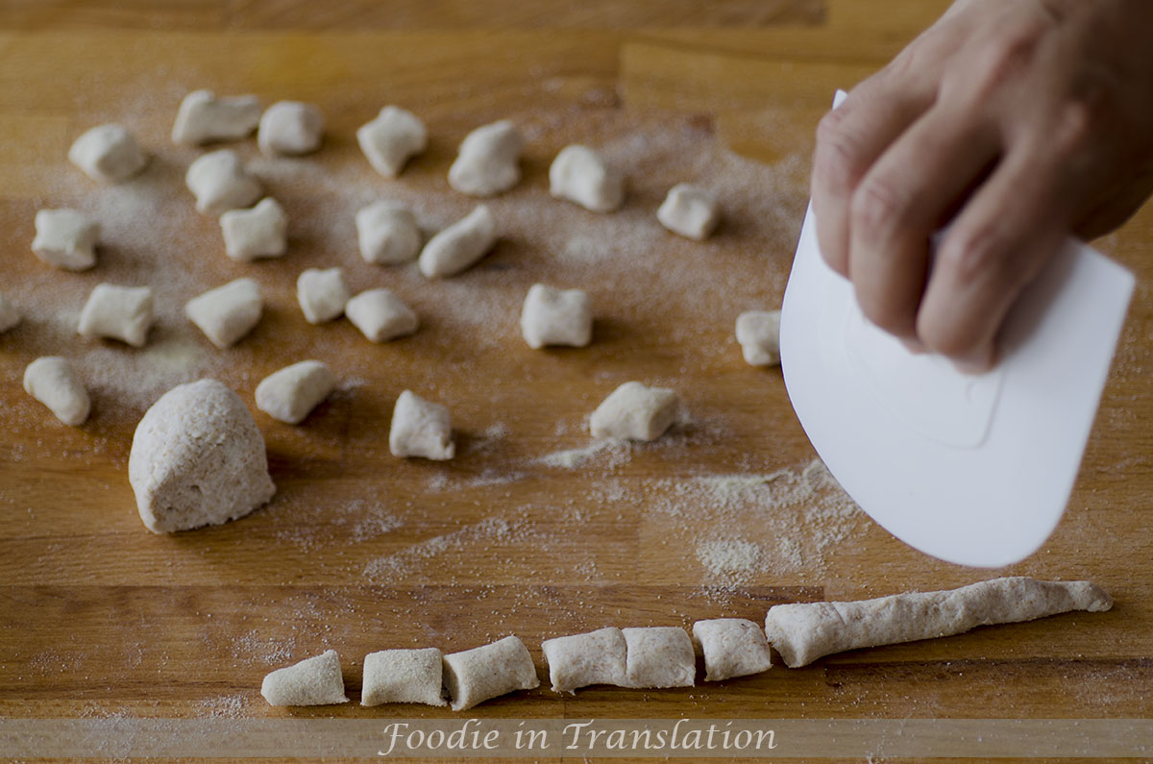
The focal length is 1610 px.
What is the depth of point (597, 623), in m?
0.562
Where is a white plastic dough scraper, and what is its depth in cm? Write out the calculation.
Position in the image: (946, 415)
Opposite edges: (791, 398), (1095, 412)
Apparent span = sqrt((1095 - 791)**2 + (412 - 398)**2) = 304 px
True span ~ 8.8 cm
Distance = focal length * true span / apparent span = 1610 * 8.8 / 304 = 46.6 cm
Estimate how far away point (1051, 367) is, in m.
0.435
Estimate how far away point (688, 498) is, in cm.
59.2
